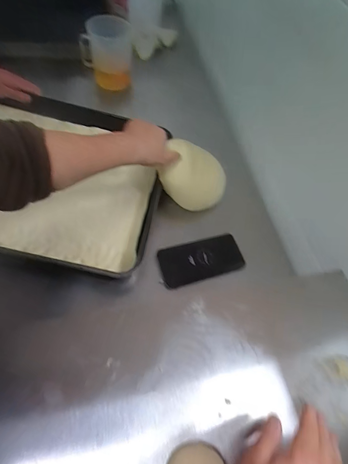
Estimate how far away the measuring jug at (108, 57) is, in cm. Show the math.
Edge pixels: (105, 14), (117, 91)
Real size across the view ≈ 20.7 cm
Size in pixels = √((117 - 105)² + (91 - 14)²) = 78 px
Focal length ≈ 300 px
Depth = focal length · real size / size in pixels = 300 · 20.7 / 78 = 79.6 cm
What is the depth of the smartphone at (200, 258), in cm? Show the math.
Edge pixels: (160, 271), (240, 250)
Real size across the view ≈ 16.2 cm
Size in pixels = √((240 - 160)² + (271 - 250)²) = 83 px
Depth = focal length · real size / size in pixels = 300 · 16.2 / 83 = 58.6 cm
